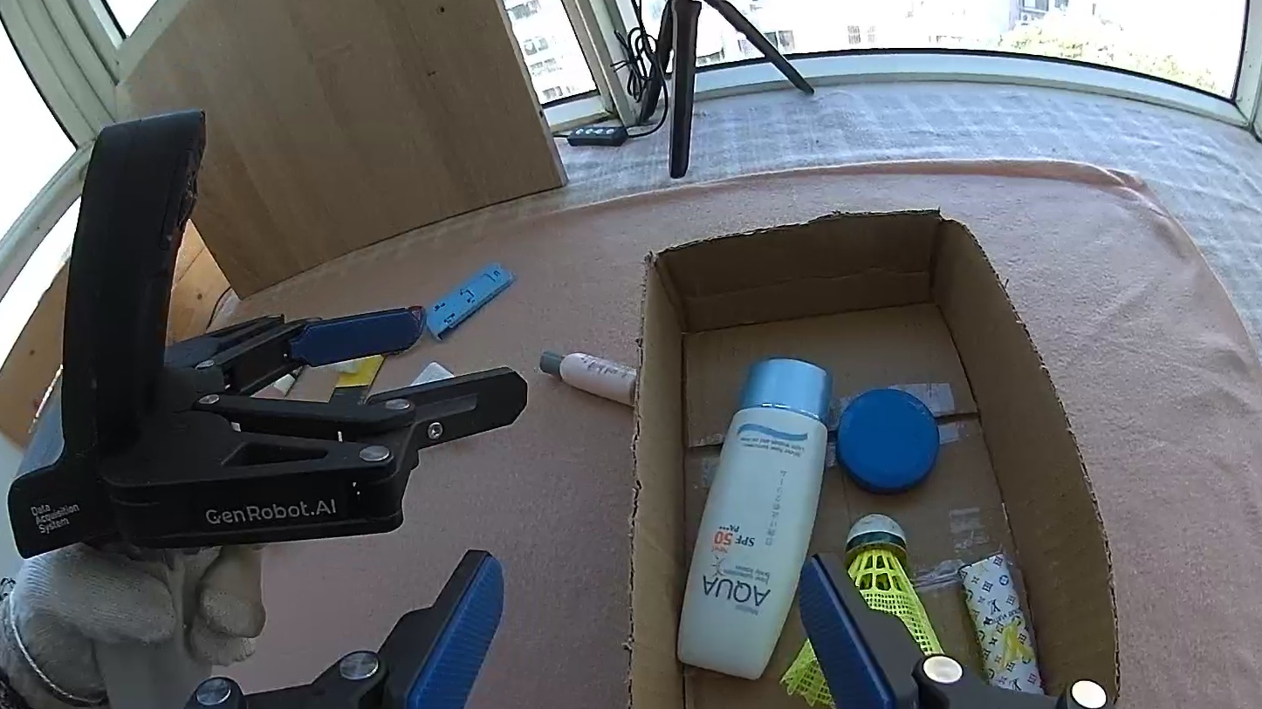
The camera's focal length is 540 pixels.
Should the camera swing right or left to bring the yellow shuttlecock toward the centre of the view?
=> right
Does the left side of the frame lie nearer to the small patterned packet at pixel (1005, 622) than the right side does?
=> no
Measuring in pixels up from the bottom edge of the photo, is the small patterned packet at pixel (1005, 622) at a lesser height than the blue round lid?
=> yes
